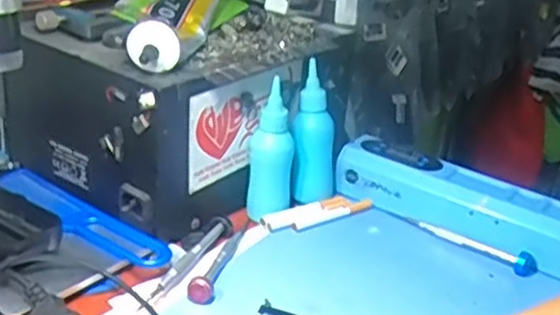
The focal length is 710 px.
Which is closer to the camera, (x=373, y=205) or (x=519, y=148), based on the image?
(x=373, y=205)

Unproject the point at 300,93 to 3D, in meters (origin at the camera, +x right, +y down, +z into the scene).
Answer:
(0.017, -0.052, 0.581)

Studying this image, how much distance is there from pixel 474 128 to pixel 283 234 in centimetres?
115.3

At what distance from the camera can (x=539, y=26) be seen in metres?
1.474

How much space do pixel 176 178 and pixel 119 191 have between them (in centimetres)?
4.5

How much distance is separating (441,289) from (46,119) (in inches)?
13.18

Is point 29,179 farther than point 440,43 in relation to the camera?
No

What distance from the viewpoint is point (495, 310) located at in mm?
507

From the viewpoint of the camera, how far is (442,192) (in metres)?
0.574

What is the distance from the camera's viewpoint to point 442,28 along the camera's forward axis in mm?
1151

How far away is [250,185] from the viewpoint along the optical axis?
22.51 inches

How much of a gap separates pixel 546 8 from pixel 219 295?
4.099 ft

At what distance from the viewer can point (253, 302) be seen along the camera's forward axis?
0.477 m

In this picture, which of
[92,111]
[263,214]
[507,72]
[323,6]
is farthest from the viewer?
[507,72]

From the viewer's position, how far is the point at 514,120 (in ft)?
5.038

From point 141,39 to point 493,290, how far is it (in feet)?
1.028

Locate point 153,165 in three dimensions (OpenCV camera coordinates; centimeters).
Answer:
(-8.9, 0.5, 50.2)

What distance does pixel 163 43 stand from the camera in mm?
487

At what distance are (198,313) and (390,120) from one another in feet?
1.722

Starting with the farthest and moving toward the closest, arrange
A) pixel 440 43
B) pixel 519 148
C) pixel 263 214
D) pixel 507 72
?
pixel 519 148, pixel 507 72, pixel 440 43, pixel 263 214

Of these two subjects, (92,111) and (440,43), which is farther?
(440,43)

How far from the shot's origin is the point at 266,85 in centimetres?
54.4

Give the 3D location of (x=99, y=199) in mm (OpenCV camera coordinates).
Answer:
(-140, 33, 548)
